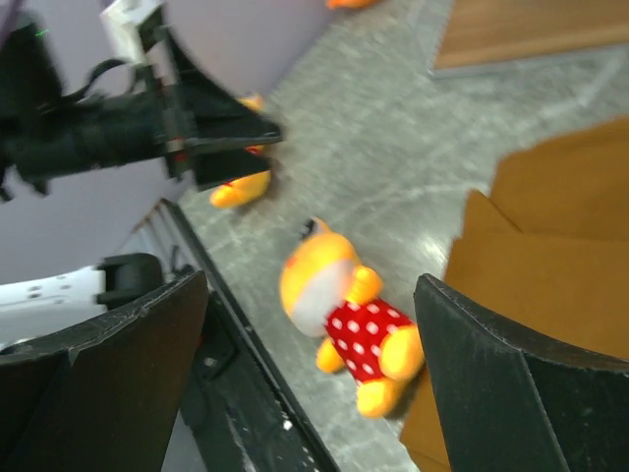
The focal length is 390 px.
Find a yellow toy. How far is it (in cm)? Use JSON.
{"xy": [328, 292], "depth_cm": 37.2}
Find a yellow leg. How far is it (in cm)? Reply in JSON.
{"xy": [400, 349], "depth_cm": 31.2}
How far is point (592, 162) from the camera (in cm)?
29.2
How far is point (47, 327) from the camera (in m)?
0.42
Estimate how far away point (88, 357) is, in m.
0.07
